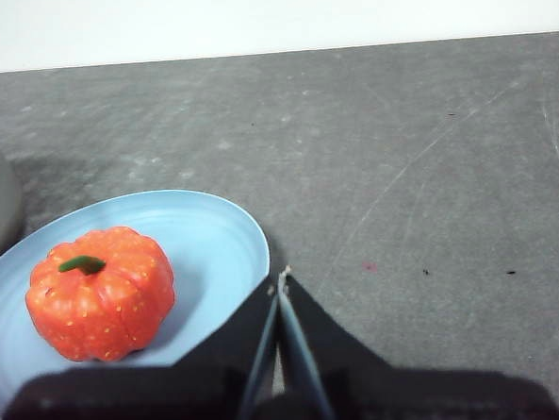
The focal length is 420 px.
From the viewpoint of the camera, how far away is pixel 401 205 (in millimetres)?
345

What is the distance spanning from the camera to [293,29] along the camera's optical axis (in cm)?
71.4

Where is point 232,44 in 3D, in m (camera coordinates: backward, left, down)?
(-0.744, 0.083, -0.290)

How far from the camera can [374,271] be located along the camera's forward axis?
291 mm

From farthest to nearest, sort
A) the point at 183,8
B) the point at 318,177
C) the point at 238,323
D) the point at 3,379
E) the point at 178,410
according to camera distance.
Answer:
the point at 183,8
the point at 318,177
the point at 3,379
the point at 238,323
the point at 178,410

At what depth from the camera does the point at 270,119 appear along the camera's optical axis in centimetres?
51.0

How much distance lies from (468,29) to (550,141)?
14.11 inches

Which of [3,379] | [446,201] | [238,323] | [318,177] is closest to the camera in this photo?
[238,323]

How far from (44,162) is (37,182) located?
4.6 cm

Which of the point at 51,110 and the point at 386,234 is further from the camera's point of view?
the point at 51,110

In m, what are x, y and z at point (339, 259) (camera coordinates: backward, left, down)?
(-0.304, -0.043, 0.035)

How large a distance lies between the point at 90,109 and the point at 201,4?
268 millimetres

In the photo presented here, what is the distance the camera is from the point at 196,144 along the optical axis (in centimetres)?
47.7

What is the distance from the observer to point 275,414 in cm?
7.3

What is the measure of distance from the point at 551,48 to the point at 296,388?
0.678 m

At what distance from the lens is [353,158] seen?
0.414 meters

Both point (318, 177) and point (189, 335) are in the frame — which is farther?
point (318, 177)

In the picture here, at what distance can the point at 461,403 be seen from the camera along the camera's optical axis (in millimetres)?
53

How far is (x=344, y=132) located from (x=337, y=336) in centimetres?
39.0

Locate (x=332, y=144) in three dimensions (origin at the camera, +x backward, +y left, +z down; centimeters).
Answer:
(-44.1, -5.5, -6.8)

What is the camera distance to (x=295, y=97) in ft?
1.828

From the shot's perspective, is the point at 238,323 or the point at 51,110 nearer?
the point at 238,323

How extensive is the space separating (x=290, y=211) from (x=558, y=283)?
0.192 meters
